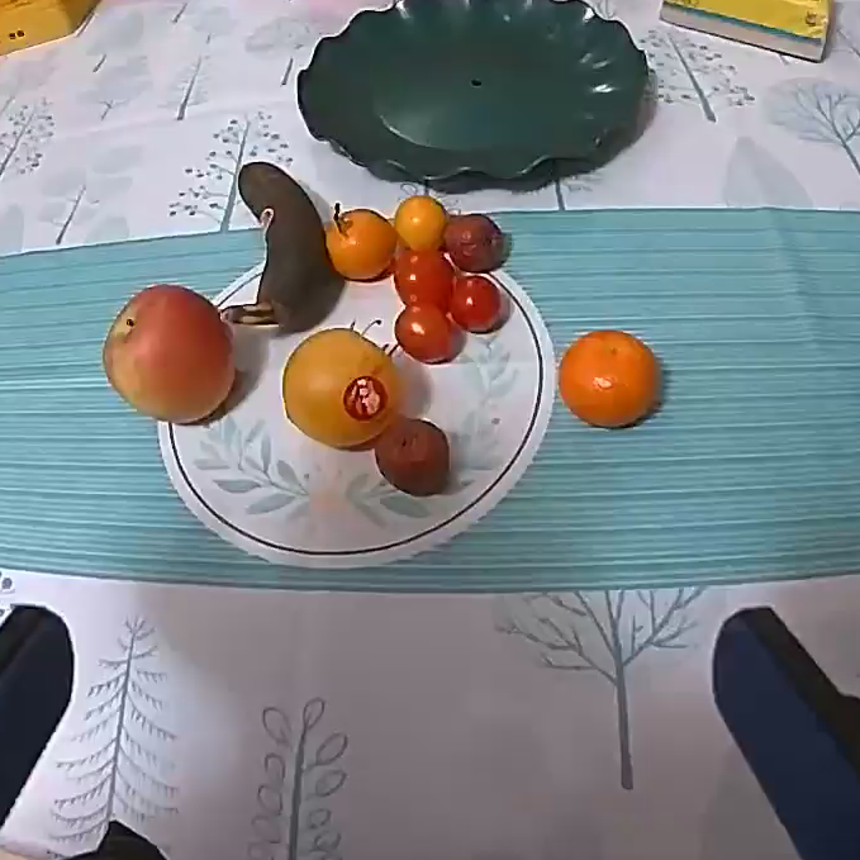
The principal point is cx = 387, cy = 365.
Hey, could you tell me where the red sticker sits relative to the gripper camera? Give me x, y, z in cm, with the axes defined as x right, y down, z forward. (-1.2, 0.4, 34.0)
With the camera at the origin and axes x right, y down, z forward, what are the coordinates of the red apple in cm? (-10.6, -1.6, 36.0)
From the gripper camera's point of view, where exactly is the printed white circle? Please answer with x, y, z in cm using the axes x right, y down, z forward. (-6.2, 5.6, 36.1)
